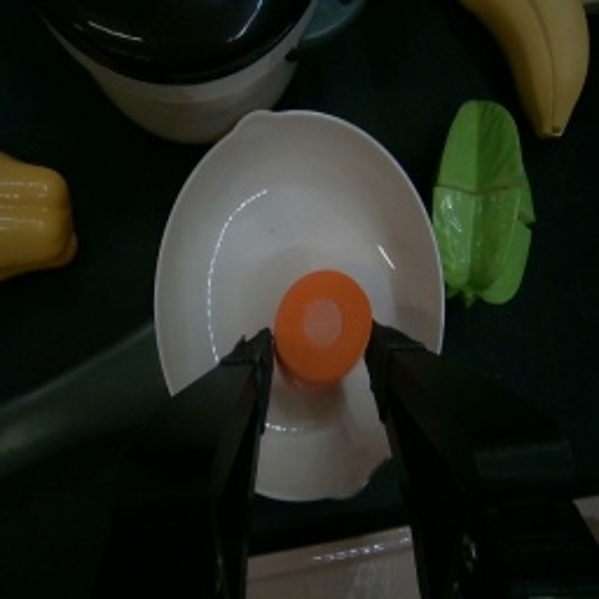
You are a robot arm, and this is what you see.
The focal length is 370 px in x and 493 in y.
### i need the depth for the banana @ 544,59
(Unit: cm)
15.3 cm

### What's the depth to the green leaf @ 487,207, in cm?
13.8 cm

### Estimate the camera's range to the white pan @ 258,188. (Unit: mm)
152 mm

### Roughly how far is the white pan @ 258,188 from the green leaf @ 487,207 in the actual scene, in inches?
3.5 in

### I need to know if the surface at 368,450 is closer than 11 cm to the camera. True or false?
False

